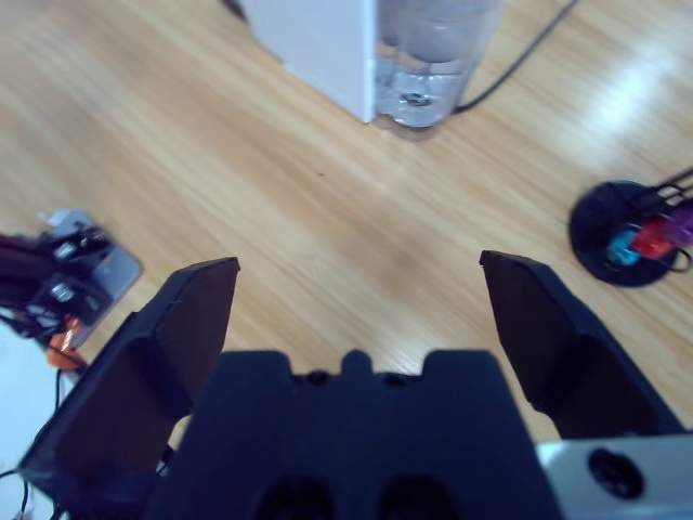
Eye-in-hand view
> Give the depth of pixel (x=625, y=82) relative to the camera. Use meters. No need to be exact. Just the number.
0.35
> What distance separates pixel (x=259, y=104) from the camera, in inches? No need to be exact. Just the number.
14
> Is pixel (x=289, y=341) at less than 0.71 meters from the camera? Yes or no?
yes
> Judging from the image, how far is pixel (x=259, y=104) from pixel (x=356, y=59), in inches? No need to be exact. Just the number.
6
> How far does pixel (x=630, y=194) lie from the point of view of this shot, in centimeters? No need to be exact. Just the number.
32
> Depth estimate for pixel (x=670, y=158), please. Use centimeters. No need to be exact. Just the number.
33
